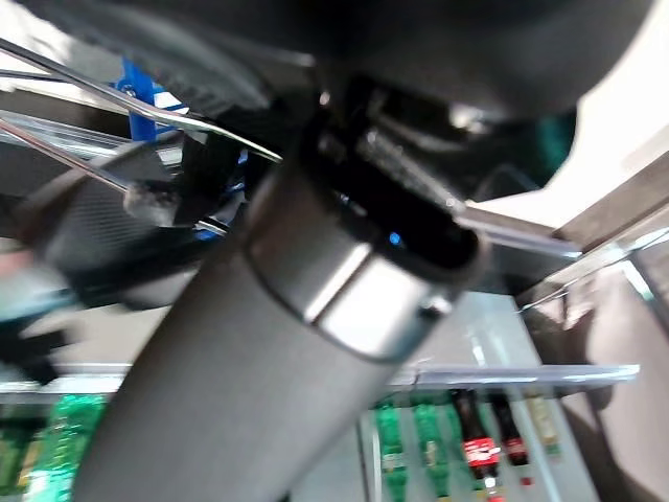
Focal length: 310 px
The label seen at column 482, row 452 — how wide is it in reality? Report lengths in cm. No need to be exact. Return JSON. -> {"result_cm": 6}
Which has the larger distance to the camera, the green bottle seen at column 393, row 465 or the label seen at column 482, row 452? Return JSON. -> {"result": "green bottle"}
